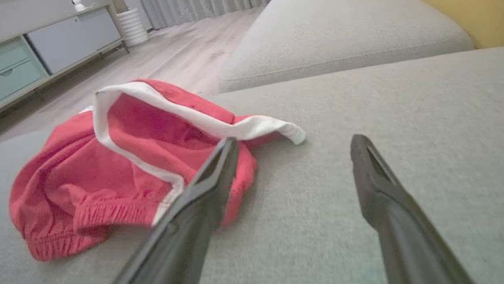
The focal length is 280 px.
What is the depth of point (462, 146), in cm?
21.6
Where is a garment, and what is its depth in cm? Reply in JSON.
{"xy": [117, 161], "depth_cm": 21.8}
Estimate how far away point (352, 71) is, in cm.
39.1
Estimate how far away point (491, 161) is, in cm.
19.8
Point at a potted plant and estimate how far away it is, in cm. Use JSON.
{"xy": [130, 19], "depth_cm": 294.6}
